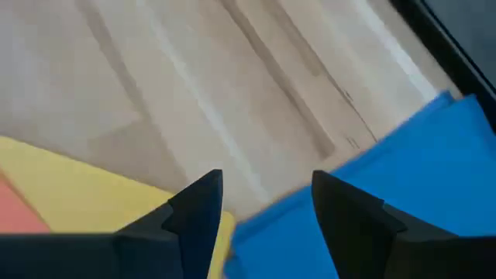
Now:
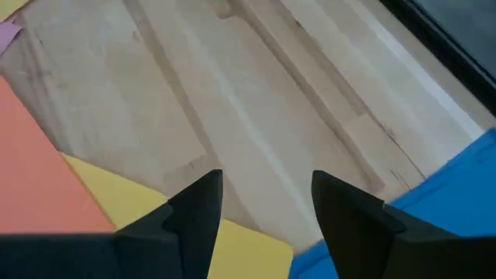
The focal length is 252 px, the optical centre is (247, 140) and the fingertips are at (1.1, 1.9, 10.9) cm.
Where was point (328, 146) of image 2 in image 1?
[279, 107]
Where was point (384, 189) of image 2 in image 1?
[335, 151]
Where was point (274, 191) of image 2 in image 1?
[217, 157]
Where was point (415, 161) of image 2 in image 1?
[367, 123]
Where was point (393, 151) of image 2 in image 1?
[346, 112]
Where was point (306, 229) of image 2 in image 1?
[250, 196]
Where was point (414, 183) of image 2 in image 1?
[365, 145]
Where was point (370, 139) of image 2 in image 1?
[324, 100]
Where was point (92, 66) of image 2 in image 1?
out of view
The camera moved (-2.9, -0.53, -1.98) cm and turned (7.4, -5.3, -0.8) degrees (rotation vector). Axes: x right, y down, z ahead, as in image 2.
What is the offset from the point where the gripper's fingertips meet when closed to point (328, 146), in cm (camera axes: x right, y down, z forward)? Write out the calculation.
Match in image 1: (279, 107)
Lens distortion: small
Corrected for the turn = (279, 107) rotated by (-7.4, 5.3, 0.8) degrees = (303, 140)
Parallax in x = 303 - 328 = -25 px
Pixels from centre = 303 - 247 = 56 px
Depth = (focal length × move right - pixels from centre × move ahead) / parallax = (252 × (-2.9) - 56 × (-1.98)) / (-25) = (-730.8 - (-110.88)) / (-25) = -619.92 / (-25) = 24.8 cm
Right of the camera = (x - centre x) × depth / focal length = (328 - 247) × 24.8 / 252 = 8.0 cm
Down from the camera = (y - centre y) × depth / focal length = (146 - 140) × 24.8 / 252 = 0.6 cm
Offset = (right, down, depth) - fingertips = (8.0, 0.6, 24.8) - (1.1, 1.9, 10.9) = (6.9, -1.3, 13.9) cm
Between the fingers? no
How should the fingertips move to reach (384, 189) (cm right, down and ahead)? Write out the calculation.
Match in image 1: (335, 151)
Lens distortion: small
Corrected for the turn = (335, 151) rotated by (-7.4, 5.3, 0.8) degrees = (363, 187)
Parallax in x = 363 - 384 = -21 px
Pixels from centre = 363 - 247 = 116 px
Depth = (focal length × move right - pixels from centre × move ahead) / parallax = (252 × (-2.9) - 116 × (-1.98)) / (-21) = (-730.8 - (-229.68)) / (-21) = -501.12 / (-21) = 23.9 cm
Right of the camera = (x - centre x) × depth / focal length = (384 - 247) × 23.9 / 252 = 13.0 cm
Down from the camera = (y - centre y) × depth / focal length = (189 - 140) × 23.9 / 252 = 4.6 cm
Offset = (right, down, depth) - fingertips = (13.0, 4.6, 23.9) - (1.1, 1.9, 10.9) = (11.9, 2.7, 13.0) cm
Between the fingers? no
